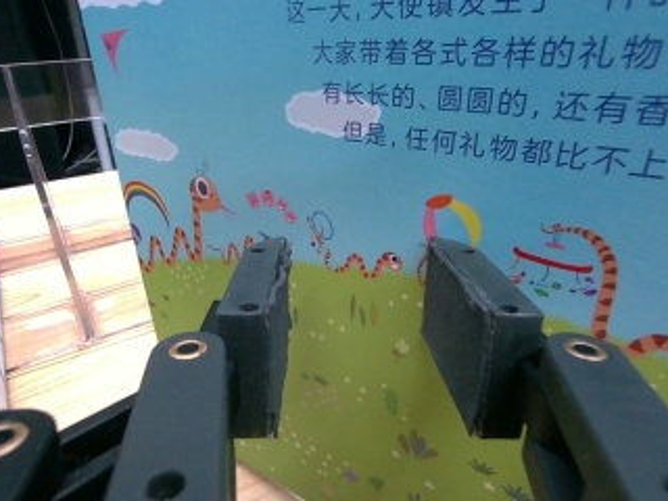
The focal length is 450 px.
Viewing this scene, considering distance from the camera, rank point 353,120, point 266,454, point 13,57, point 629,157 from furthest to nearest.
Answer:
point 13,57 → point 266,454 → point 353,120 → point 629,157

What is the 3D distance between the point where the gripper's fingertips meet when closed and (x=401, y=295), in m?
0.01

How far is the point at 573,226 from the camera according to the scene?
3.77 inches

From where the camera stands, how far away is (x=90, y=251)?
1.073ft

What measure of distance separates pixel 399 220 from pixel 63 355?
0.729ft

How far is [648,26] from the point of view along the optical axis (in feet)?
0.27

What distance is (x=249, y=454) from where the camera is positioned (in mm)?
198

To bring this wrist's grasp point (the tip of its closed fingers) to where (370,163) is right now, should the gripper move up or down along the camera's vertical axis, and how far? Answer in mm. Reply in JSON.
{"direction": "up", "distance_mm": 30}

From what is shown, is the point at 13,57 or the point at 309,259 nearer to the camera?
the point at 309,259

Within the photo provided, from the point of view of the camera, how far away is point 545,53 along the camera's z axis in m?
0.09

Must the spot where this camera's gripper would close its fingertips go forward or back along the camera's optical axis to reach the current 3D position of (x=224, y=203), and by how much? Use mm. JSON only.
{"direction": "forward", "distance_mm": 27}

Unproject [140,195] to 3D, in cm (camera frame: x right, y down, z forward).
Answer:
(-7.4, -2.1, 17.0)

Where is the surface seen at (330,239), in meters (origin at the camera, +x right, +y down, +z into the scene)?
(-0.001, -0.003, 0.129)

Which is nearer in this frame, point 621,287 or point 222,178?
point 621,287

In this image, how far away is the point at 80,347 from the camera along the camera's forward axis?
252 mm

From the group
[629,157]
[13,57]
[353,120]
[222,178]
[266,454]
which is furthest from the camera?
[13,57]

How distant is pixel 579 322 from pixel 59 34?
6.022 ft

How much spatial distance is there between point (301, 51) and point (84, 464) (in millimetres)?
98

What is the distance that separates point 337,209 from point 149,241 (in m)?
0.10

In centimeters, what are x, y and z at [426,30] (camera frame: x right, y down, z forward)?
(1.9, -4.6, 9.5)

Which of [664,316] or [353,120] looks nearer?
[664,316]

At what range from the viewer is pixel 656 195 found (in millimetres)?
86

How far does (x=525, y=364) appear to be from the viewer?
0.236 feet

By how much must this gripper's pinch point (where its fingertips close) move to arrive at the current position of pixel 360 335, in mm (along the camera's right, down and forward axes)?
(3, 18, 26)

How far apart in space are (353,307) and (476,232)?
5.5cm

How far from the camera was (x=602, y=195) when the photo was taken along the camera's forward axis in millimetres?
91
